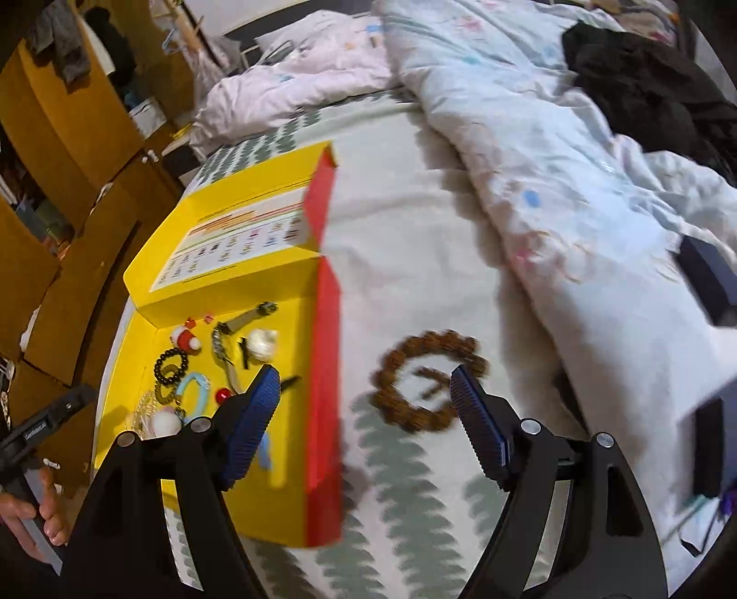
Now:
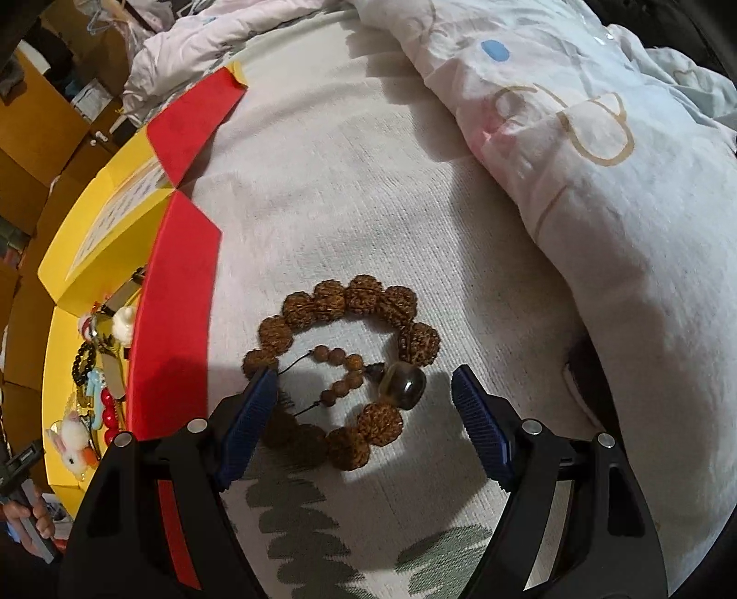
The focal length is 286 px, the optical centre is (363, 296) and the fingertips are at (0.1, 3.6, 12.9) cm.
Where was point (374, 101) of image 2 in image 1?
[450, 213]
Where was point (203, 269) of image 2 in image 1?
[337, 314]
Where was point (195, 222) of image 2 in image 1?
[332, 281]
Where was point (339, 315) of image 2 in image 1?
[435, 350]
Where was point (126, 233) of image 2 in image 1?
[258, 273]
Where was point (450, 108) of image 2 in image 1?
[500, 233]
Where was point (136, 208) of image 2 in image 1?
[266, 254]
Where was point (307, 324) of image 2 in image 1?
[417, 354]
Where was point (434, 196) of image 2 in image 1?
[487, 289]
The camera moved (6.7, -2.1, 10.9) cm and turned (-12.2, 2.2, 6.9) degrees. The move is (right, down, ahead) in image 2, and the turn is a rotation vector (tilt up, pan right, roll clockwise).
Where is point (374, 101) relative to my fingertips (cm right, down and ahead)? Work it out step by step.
In image 1: (450, 213)
Lens distortion: too large to triangulate
Estimated depth: about 19.5 cm
Right of the camera: about 0.9 cm
Down from the camera: about -15.9 cm
Offset = (right, down, depth) - fingertips = (0.9, -15.9, 19.5) - (0.1, 3.6, 12.9) = (0.8, -19.5, 6.6) cm
Between the fingers? no
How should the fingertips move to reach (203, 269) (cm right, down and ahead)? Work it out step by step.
In image 1: (337, 314)
Lens distortion: too large to triangulate
Estimated depth: about 16.6 cm
Right of the camera: about -10.6 cm
Down from the camera: about -1.8 cm
Offset = (right, down, depth) - fingertips = (-10.6, -1.8, 16.6) - (0.1, 3.6, 12.9) = (-10.7, -5.4, 3.7) cm
Between the fingers? no
